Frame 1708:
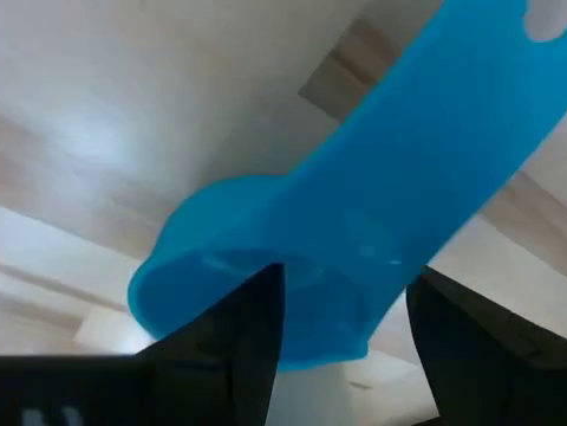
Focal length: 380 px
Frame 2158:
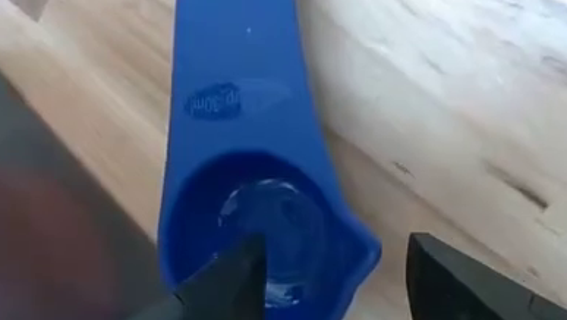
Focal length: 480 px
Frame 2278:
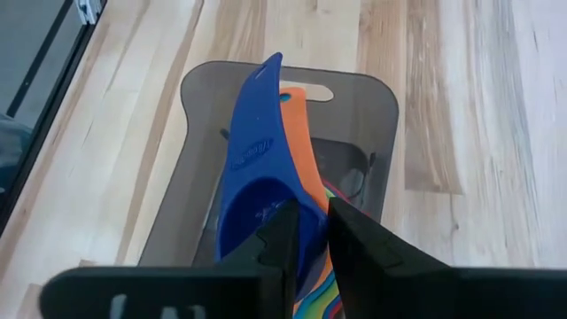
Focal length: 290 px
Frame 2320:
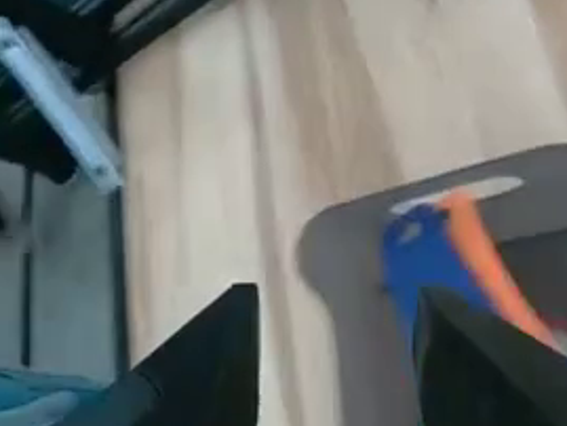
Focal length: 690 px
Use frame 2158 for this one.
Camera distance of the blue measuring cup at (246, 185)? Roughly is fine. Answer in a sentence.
The blue measuring cup at (246, 185) has a depth from the camera of 5 inches.
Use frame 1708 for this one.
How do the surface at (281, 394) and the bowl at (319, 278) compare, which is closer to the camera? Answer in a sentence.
Weighing the surface at (281, 394) against the bowl at (319, 278) for camera distance, the nearer is the bowl at (319, 278).
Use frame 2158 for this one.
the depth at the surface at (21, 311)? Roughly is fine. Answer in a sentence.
From where the picture was taken, the surface at (21, 311) is about 4 inches away.
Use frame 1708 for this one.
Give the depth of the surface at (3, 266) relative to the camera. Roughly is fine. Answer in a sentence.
The distance between the lens and the surface at (3, 266) is 6 inches.
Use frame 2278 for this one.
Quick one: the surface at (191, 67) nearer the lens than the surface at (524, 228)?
no
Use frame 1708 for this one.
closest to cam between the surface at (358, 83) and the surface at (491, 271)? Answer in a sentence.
For the surface at (358, 83) versus the surface at (491, 271), closer to the camera is the surface at (358, 83).
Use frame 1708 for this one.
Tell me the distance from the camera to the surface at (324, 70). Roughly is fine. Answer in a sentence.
The surface at (324, 70) lies at roughly 4 inches from the camera.
